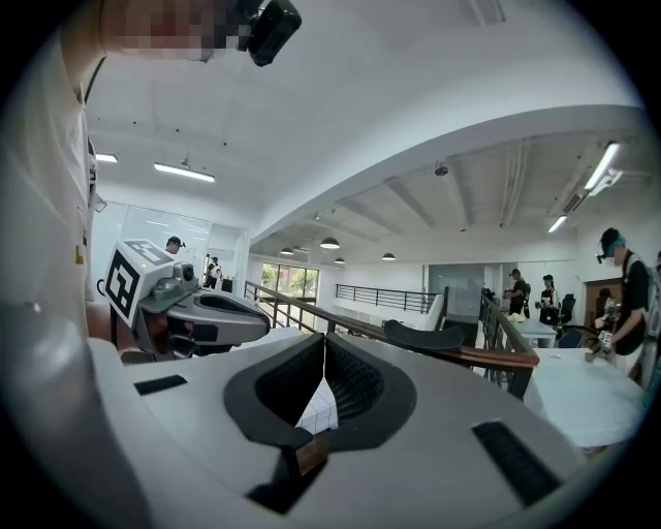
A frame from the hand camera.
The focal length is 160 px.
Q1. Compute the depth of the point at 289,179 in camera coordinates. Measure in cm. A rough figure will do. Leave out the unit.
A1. 250

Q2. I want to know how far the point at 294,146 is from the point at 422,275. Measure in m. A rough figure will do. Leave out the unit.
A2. 6.29

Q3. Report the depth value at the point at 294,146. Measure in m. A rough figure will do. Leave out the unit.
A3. 2.61

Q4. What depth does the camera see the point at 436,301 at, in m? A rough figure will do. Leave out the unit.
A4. 4.46

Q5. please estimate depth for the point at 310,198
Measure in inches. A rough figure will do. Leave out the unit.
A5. 70

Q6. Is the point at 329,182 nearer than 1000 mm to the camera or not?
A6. No.

